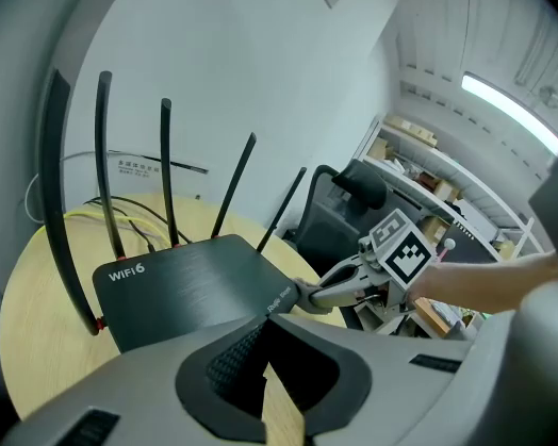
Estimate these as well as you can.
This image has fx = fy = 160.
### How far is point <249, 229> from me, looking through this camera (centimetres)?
Roughly 47.1 cm.

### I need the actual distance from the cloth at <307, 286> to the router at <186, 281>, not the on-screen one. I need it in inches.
It comes to 7.5 in.

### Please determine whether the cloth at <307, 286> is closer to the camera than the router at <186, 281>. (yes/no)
no

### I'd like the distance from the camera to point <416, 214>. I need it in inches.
Depth: 48.7 in.

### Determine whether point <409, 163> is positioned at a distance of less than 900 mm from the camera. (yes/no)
no

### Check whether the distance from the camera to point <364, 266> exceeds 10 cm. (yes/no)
yes

